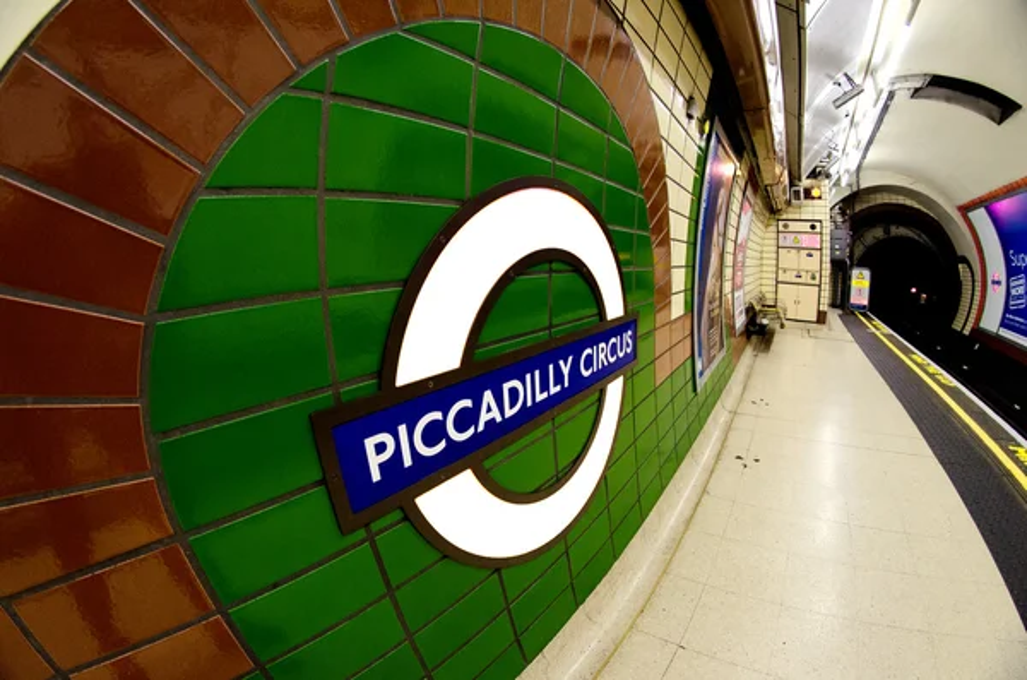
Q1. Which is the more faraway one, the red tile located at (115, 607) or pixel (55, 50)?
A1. The red tile located at (115, 607) is further away.

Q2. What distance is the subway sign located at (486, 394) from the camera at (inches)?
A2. It's 31.5 inches away.

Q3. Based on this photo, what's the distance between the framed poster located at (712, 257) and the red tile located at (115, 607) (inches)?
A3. Around 93.5 inches, point to point.

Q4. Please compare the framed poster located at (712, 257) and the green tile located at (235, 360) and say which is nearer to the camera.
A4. Going with the green tile.

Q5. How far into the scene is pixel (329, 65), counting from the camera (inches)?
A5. About 22.6 inches from the camera.

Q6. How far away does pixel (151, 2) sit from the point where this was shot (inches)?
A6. 18.5 inches.

